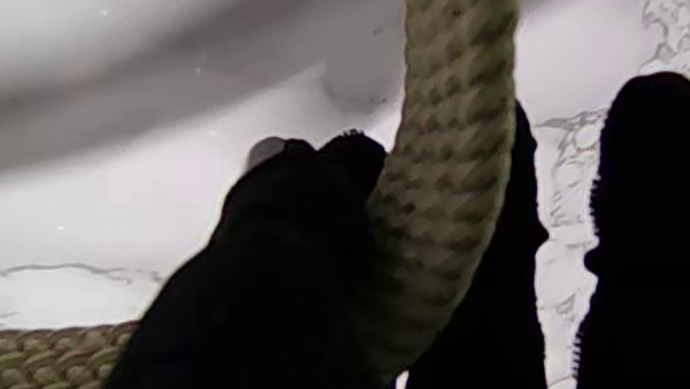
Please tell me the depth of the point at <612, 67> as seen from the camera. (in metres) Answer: 0.173 metres
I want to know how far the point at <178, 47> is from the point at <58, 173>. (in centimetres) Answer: 3.5 centimetres
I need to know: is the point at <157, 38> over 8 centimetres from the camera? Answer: yes
